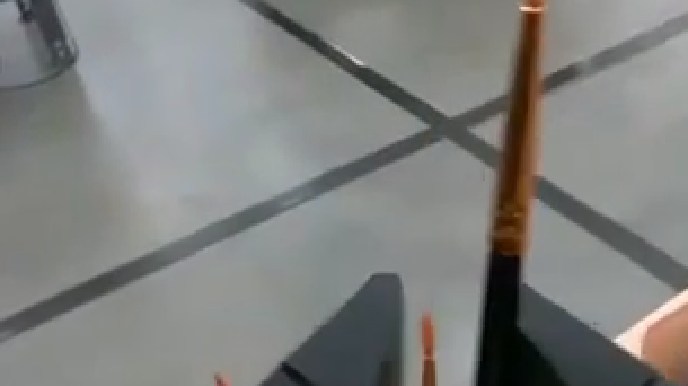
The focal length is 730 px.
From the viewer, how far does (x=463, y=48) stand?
7.956ft

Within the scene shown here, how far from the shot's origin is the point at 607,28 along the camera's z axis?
241.7 cm

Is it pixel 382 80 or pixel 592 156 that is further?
pixel 382 80

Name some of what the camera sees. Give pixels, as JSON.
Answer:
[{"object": "upright dark-handled orange-tipped paintbrush", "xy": [508, 170]}]

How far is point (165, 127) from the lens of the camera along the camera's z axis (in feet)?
7.328

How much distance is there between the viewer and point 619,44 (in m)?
2.321

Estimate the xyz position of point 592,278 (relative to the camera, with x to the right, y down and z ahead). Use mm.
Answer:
(524, 181, 1514)

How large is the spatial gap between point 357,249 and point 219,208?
0.405 meters

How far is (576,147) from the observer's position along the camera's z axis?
1.900 m

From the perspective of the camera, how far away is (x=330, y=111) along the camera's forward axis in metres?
2.185

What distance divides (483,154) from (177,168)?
837 millimetres

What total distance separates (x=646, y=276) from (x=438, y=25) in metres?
1.353

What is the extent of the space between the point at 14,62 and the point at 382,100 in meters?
1.418

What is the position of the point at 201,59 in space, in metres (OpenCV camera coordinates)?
(-0.488, -0.461, 2.564)

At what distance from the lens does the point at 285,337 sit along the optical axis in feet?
4.891

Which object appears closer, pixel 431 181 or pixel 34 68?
pixel 431 181

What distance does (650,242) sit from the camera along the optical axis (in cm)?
158.1

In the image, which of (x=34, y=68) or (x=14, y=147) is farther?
(x=34, y=68)
